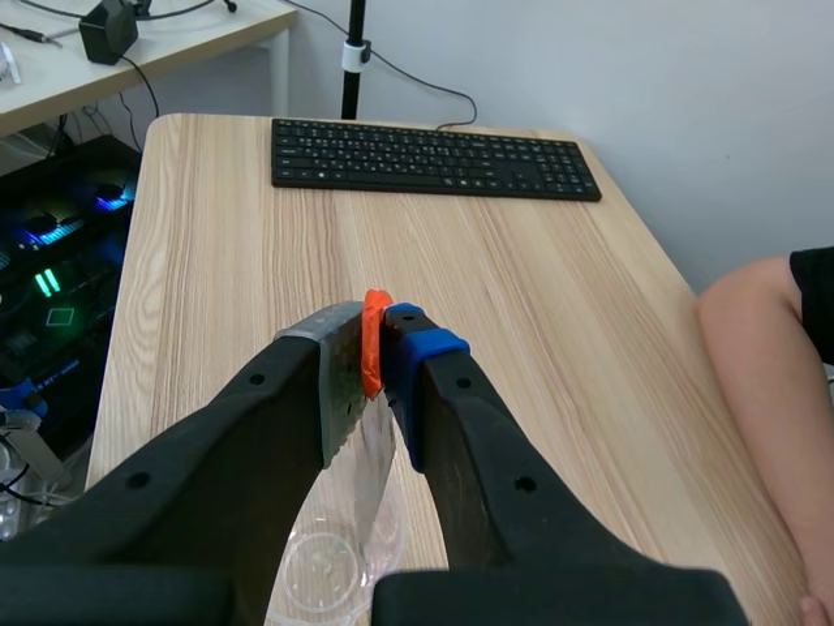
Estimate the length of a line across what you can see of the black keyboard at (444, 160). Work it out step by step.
Physical span ≈ 40.7 cm
Endpoints: (272, 152), (588, 168)
Span in the image = √((588 - 272)² + (168 - 152)²) = 316 px
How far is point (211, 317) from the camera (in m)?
0.440
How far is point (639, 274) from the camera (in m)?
0.583
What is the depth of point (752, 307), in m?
0.480
